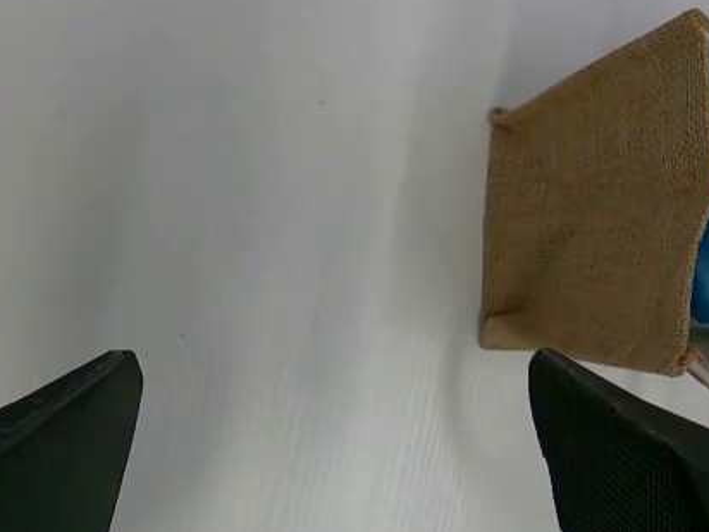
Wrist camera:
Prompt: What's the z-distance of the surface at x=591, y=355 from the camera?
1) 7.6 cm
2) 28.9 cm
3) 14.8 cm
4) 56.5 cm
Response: 2)

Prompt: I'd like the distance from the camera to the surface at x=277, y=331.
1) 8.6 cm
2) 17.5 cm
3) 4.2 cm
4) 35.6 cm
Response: 4)

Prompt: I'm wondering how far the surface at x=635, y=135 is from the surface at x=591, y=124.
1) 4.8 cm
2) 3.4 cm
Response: 2)

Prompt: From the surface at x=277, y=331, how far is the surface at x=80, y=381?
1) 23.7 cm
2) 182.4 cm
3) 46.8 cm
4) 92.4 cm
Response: 1)

